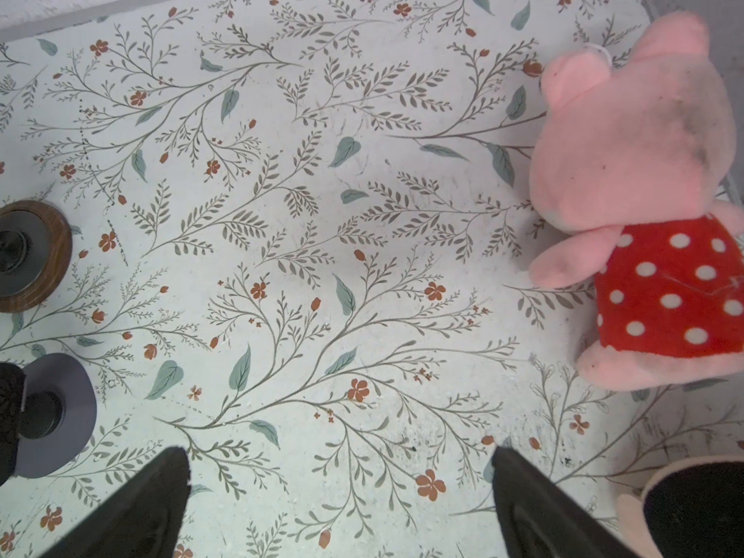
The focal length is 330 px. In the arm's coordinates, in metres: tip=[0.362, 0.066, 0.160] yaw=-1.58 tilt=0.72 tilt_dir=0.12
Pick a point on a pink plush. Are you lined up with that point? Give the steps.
Pink plush: at (632, 158)
Where the gripper would land, going straight down: (360, 406)
Offset right in the picture ≈ 0.154 m
Offset up in the picture ≈ 0.128 m
Picture right, in the arm's axes = (cos(yaw), sin(yaw)) = (cos(-1.58), sin(-1.58)) = (-0.009, -1.000)
Picture up, in the arm's axes = (-sin(yaw), cos(yaw)) = (1.000, -0.009)
Move = offset right × picture right + offset up × picture up = 0.154 × (-0.009, -1.000) + 0.128 × (1.000, -0.009) = (0.127, -0.155) m
Target = tip + move = (0.362, 0.066) + (0.127, -0.155) = (0.489, -0.089) m
Length of the move = √(0.127² + (-0.155)²) = 0.200 m
Lined up (within 0.02 m)? 0.200 ≥ 0.02, so no
